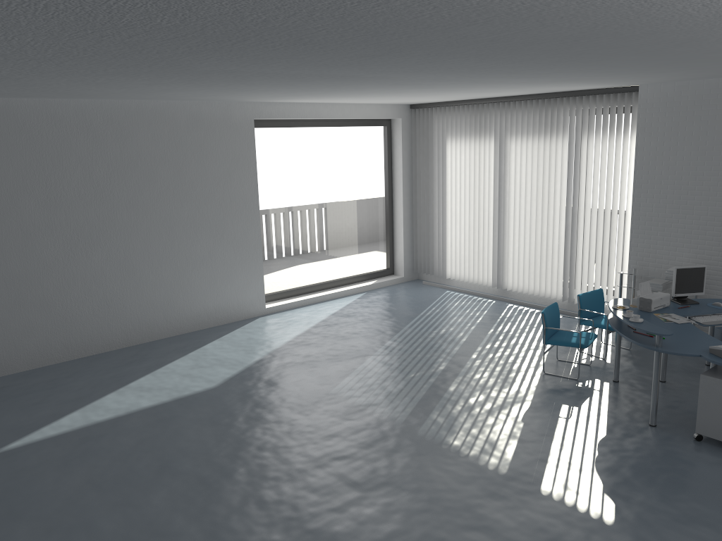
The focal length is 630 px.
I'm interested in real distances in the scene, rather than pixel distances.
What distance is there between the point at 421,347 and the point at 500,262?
2.90 metres

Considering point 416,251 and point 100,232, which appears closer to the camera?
point 100,232

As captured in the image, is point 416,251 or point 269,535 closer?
point 269,535

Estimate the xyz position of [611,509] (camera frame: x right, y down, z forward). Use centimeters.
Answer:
(178, 170, 445)

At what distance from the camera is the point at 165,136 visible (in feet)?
27.2

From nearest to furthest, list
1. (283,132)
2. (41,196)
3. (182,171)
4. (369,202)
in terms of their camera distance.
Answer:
(41,196)
(182,171)
(283,132)
(369,202)

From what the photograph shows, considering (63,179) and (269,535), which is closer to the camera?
(269,535)

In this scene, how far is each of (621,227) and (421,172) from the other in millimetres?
3762

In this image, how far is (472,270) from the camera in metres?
10.7

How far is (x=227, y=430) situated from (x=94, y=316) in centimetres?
319

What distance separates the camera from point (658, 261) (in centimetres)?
811

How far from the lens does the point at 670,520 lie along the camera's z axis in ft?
14.1

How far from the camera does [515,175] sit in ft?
31.6

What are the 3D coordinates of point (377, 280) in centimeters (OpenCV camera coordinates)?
(30, 19, 1134)

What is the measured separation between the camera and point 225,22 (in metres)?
3.00

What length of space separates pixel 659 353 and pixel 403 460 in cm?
246

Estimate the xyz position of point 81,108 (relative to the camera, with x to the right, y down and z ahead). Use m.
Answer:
(-3.38, -1.97, 7.57)

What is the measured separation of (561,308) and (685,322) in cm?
339

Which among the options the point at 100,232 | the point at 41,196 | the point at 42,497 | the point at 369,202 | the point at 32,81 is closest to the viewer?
the point at 42,497

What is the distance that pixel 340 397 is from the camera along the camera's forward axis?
21.4 feet

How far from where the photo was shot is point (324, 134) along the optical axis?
1038cm

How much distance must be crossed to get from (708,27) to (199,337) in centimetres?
701

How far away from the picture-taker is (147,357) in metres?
7.92
